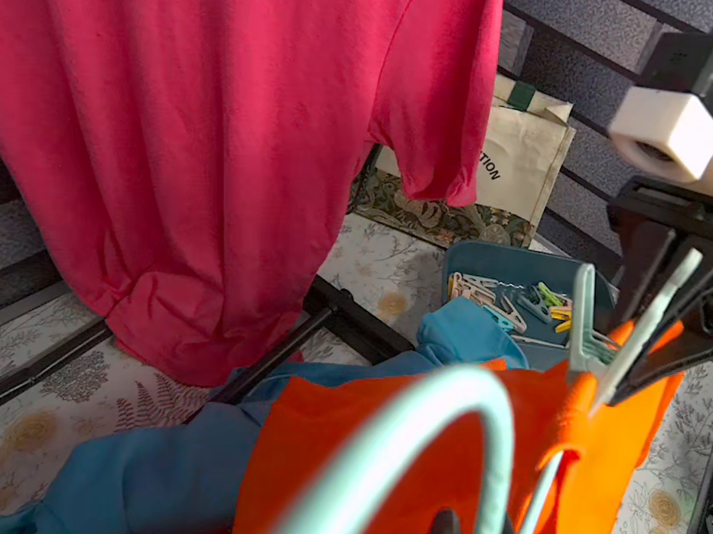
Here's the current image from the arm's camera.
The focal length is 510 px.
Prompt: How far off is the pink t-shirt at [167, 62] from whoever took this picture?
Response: Approx. 42.2 cm

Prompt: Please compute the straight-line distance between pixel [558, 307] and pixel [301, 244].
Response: Approx. 38.9 cm

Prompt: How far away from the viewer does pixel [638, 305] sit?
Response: Approx. 21.3 cm

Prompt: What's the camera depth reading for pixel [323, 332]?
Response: Approx. 66.7 cm

